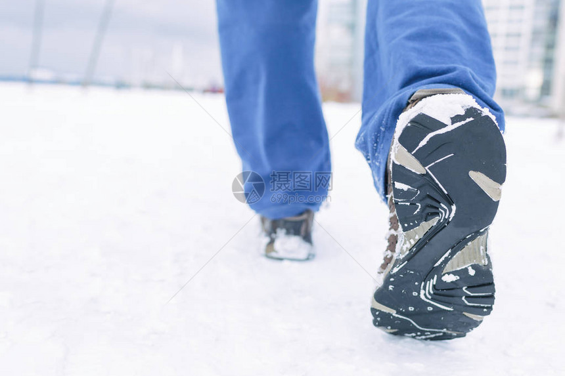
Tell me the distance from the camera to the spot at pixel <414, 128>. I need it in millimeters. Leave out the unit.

646

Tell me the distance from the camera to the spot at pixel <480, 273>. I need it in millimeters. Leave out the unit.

647

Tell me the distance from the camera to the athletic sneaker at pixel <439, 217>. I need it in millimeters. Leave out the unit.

651

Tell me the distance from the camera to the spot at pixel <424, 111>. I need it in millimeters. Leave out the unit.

646

